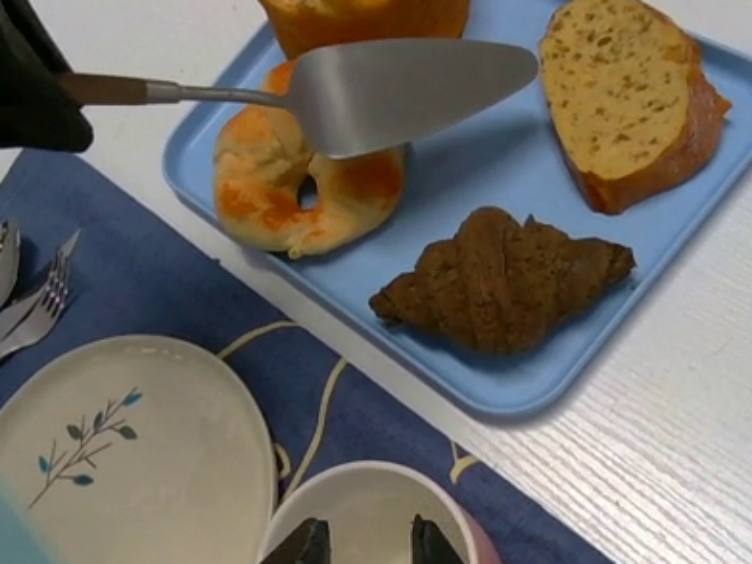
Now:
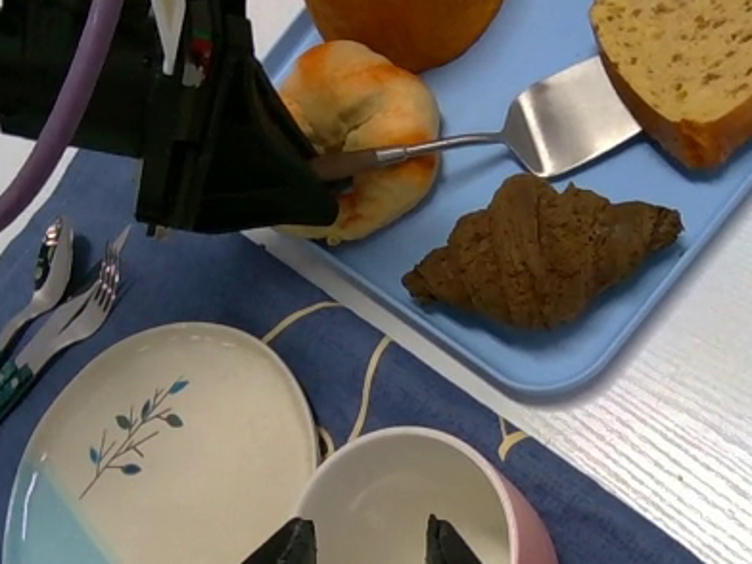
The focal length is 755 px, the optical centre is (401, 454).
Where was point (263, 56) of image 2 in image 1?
[218, 67]
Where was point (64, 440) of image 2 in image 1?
[11, 448]
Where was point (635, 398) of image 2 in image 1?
[578, 427]
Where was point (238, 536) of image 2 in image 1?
[195, 549]
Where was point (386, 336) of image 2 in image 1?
[342, 358]
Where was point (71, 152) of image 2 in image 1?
[15, 152]
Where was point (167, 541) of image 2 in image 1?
[122, 553]
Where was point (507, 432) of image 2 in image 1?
[458, 456]
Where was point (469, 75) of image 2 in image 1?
hidden
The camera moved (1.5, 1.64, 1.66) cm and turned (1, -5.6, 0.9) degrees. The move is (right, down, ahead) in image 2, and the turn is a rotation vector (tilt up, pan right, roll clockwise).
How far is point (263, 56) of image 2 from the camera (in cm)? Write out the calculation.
In image 1: (218, 67)
Lens distortion: small
With the camera's turn undone = (218, 67) rotated by (-1, 5.6, -0.9) degrees = (290, 93)
Parallax in y = 93 - 56 = 37 px
Pixels from centre = 93 - 454 = -361 px
Depth = (focal length · move down - pixels from centre · move ahead) / parallax = (755 · 1.64 - (-361) · 1.66) / 37 = (1238.2 - (-599.26)) / 37 = 1837.46 / 37 = 49.7 cm
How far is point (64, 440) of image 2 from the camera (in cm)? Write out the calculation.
In image 1: (11, 448)
Lens distortion: small
With the camera's turn undone = (11, 448) rotated by (-1, 5.6, -0.9) degrees = (100, 466)
Parallax in x = 100 - 64 = 36 px
Pixels from centre = 100 - 401 = -301 px
Depth = (focal length · move right - pixels from centre · move ahead) / parallax = (755 · 1.5 - (-301) · 1.66) / 36 = (1132.5 - (-499.66)) / 36 = 1632.16 / 36 = 45.3 cm
